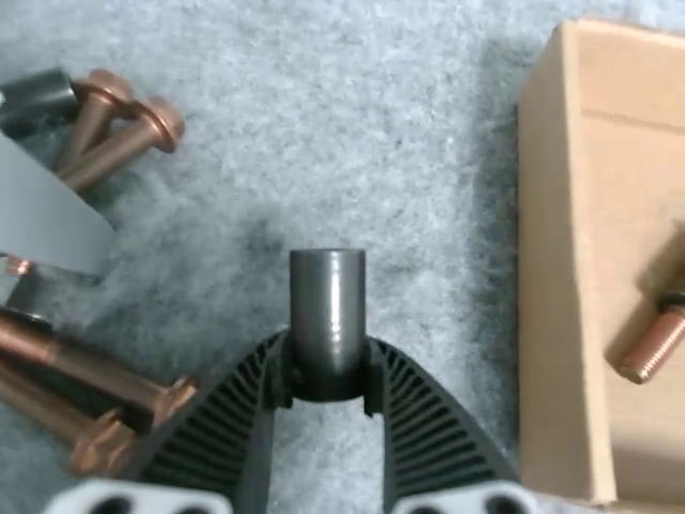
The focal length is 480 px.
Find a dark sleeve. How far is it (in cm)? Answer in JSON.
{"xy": [326, 311], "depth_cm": 11.6}
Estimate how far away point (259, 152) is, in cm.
17.5
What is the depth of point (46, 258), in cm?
11.1
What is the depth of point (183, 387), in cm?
13.6
